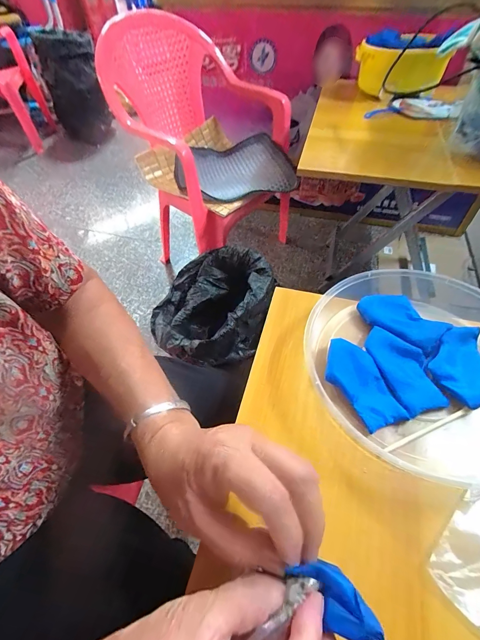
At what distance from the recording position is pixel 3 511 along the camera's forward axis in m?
0.270

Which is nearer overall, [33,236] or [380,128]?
[33,236]

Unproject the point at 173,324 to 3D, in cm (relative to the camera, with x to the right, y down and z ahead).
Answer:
(-15.4, 1.0, 72.5)

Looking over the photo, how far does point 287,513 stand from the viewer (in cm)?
16.3

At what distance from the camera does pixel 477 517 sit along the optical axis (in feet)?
0.784

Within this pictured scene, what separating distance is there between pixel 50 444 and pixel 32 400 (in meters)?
0.064

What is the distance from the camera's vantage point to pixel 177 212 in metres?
1.513

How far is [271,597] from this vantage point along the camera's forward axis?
16.2 cm

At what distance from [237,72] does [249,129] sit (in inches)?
6.87

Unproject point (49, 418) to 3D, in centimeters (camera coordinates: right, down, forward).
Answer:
(-18.7, 9.6, 30.6)

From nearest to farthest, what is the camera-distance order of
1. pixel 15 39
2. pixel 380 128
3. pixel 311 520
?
pixel 311 520
pixel 380 128
pixel 15 39

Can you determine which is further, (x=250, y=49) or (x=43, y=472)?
(x=250, y=49)

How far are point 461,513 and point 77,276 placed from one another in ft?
1.272

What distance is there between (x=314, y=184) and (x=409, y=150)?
62.1cm

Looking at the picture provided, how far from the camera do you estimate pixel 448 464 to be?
26.3cm

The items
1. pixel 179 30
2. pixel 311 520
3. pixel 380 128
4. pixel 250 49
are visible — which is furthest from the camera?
pixel 250 49

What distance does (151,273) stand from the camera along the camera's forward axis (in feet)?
3.933

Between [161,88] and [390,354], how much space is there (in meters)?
1.121

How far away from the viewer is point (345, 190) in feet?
4.150

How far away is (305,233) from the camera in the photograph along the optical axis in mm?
1334

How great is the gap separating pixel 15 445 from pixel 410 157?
2.966ft

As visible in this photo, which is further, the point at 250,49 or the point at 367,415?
the point at 250,49

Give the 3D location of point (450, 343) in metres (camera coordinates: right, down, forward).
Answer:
(0.226, 0.025, 0.328)
